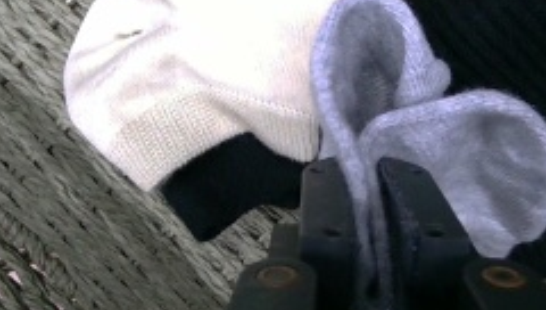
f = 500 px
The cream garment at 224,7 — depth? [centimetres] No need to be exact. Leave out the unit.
12
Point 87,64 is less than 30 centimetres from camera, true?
yes
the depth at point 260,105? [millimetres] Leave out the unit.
124
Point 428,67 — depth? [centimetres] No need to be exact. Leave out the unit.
10
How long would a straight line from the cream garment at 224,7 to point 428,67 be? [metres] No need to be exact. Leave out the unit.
0.05
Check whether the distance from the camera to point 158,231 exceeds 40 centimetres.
no
